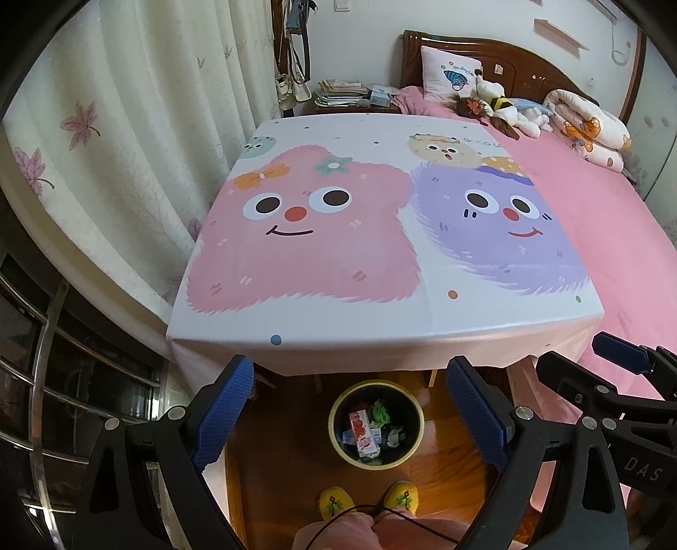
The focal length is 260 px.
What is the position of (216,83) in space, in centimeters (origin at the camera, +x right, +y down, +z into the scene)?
(-31.2, -48.4, 40.9)

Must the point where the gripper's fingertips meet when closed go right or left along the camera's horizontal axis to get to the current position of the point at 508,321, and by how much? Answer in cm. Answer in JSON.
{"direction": "right", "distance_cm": 21.5}

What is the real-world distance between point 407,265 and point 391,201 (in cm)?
13.6

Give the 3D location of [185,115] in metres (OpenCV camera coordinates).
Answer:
(-0.334, -0.353, 0.364)

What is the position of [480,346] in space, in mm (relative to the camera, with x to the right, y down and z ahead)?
(181, 79, 323)

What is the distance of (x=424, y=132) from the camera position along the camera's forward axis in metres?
0.585

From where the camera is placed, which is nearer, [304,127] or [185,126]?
[185,126]

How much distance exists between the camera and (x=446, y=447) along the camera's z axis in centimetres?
75.6

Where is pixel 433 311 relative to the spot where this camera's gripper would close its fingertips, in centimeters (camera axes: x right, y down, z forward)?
(10.6, -0.7, 18.7)

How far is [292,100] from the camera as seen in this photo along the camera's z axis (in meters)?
1.038

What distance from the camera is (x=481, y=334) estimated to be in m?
0.303

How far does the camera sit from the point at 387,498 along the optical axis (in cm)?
65.7

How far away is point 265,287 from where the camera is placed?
342 millimetres

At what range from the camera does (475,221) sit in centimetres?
39.9

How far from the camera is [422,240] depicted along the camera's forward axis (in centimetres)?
37.6

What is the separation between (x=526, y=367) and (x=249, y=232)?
2.194 feet

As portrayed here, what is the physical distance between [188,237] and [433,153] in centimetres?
54.8

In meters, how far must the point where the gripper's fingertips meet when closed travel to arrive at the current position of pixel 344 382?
0.816

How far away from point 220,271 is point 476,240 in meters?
0.399

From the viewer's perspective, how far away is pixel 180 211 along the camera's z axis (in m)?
0.411

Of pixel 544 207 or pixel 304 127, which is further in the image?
pixel 304 127

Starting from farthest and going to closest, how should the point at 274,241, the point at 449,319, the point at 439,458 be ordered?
the point at 439,458, the point at 274,241, the point at 449,319

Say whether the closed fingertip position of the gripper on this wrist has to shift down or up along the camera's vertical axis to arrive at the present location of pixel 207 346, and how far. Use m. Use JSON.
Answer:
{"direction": "down", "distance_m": 0.043}

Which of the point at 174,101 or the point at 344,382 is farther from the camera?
the point at 344,382

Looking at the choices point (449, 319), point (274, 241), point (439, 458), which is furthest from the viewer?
point (439, 458)

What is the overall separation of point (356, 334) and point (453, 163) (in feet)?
1.462

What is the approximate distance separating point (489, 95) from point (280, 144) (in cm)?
124.1
